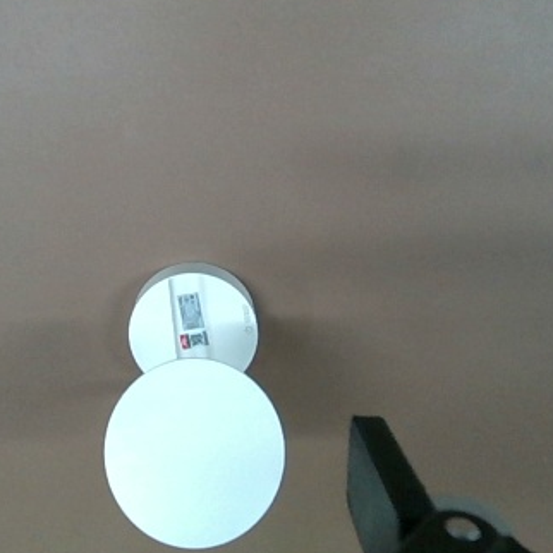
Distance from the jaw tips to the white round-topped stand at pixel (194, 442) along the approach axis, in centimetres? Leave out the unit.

26.3

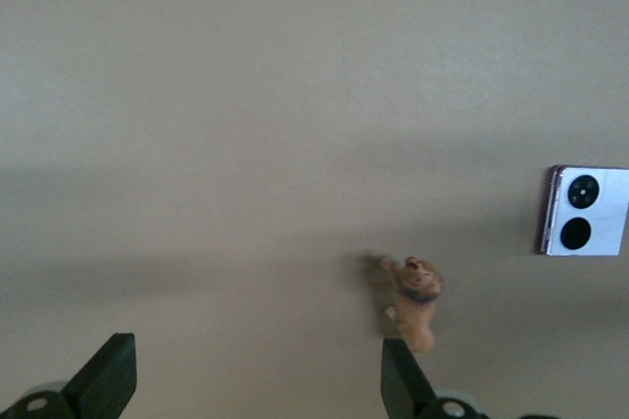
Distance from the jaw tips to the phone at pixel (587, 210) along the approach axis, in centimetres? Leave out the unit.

23.1

